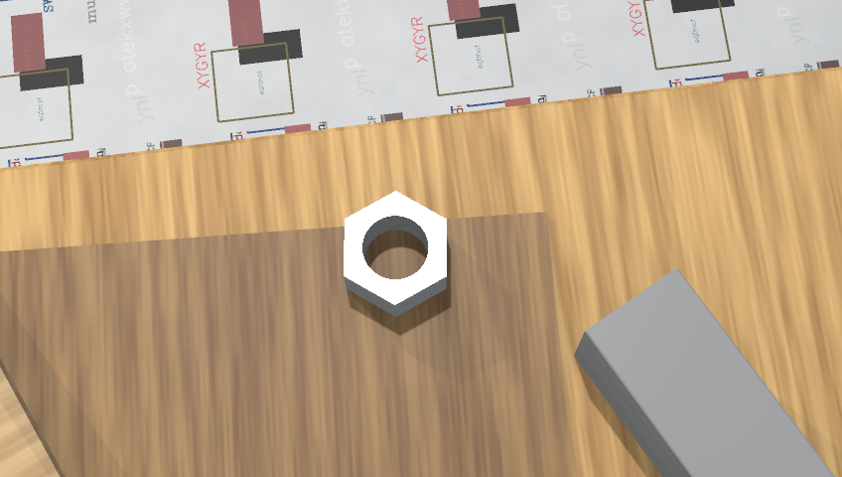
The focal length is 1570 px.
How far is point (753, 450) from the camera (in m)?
0.457
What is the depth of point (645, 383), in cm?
46.3
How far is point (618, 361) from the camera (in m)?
0.465
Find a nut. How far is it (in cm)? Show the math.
Position in the image: (388, 220)
Edges: (395, 191), (395, 316)
Apparent span = 316 - 191 = 125 px
Physical span: about 3.9 cm
Distance from the camera = focal length * physical span / apparent span = 1570 * 3.9 / 125 = 49.0 cm
